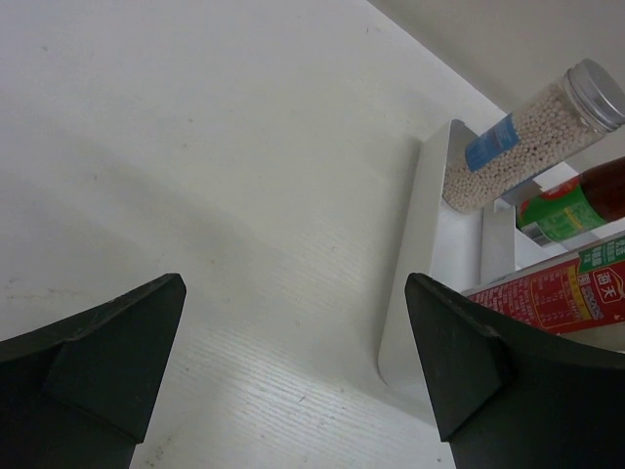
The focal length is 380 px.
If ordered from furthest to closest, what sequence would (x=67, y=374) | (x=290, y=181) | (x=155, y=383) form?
(x=290, y=181), (x=155, y=383), (x=67, y=374)

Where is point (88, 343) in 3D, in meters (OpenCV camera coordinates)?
(-0.050, 0.024, 0.087)

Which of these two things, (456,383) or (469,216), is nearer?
(456,383)

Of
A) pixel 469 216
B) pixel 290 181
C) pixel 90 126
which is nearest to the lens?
pixel 90 126

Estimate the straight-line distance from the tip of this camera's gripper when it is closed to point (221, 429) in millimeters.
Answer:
108

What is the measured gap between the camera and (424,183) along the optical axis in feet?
1.13

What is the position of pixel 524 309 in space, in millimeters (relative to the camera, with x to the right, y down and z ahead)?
(121, 38, 207)

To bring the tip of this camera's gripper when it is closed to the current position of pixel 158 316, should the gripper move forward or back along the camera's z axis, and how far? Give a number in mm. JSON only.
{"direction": "back", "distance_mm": 22}

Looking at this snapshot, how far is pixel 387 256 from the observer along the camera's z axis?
0.31 meters

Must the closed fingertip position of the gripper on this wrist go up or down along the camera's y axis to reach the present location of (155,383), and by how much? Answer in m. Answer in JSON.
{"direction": "down", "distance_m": 0.031}

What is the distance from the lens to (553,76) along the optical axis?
523mm

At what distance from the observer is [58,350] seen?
7.7 centimetres

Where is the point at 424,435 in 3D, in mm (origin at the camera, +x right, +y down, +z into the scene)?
(82, 135, 260)

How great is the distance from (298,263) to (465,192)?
194mm

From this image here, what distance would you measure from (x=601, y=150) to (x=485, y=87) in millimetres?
212

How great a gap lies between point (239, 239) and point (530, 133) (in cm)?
24.5

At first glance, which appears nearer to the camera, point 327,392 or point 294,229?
point 327,392

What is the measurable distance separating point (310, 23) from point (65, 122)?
278 millimetres

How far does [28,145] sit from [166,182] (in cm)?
7.7

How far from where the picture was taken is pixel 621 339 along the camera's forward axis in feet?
0.57

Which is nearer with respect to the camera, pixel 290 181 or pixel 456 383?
pixel 456 383

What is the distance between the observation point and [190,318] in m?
0.22

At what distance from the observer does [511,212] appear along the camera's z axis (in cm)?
36.4

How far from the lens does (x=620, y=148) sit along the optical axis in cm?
56.9

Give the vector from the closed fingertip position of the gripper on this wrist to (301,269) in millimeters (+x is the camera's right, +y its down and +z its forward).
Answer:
(2, 4, 119)

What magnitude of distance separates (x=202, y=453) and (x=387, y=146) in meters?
0.30

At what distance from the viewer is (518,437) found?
72mm
